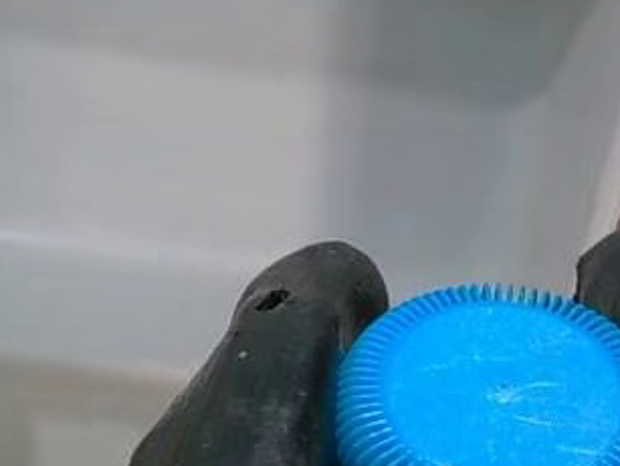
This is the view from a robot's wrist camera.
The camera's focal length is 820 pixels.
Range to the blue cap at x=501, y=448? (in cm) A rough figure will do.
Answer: 7 cm
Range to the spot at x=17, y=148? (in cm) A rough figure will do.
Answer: 36 cm
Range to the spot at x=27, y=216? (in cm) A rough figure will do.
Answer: 38 cm
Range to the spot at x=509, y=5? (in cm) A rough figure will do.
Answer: 28 cm
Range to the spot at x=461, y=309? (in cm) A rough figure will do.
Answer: 8 cm
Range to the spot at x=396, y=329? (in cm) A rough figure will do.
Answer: 8 cm
